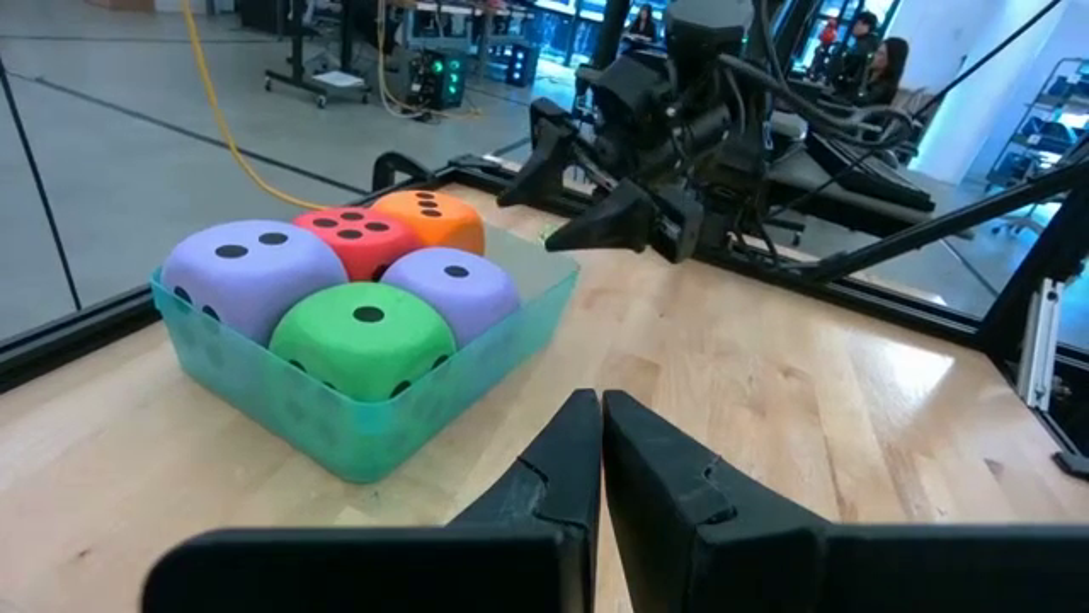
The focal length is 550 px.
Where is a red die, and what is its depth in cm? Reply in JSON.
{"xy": [368, 237], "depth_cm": 38.5}
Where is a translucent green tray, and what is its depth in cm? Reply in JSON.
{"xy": [361, 436], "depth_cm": 28.7}
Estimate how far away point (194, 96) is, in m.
3.615
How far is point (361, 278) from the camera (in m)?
0.374
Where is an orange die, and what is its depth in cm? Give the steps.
Location: (444, 220)
Endpoints: (371, 208), (482, 227)
Size in pixels = √((482 − 371)² + (227 − 208)²) = 113 px
Physical size ≈ 9.0 cm
Depth = focal length × physical size / size in pixels = 550 × 9.0 / 113 = 43.8 cm
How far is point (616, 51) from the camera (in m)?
1.132
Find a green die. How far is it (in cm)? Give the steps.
Location: (361, 334)
Endpoints: (300, 301), (425, 370)
Size in pixels = √((425 − 300)² + (370 − 301)²) = 143 px
Physical size ≈ 7.8 cm
Depth = focal length × physical size / size in pixels = 550 × 7.8 / 143 = 30.0 cm
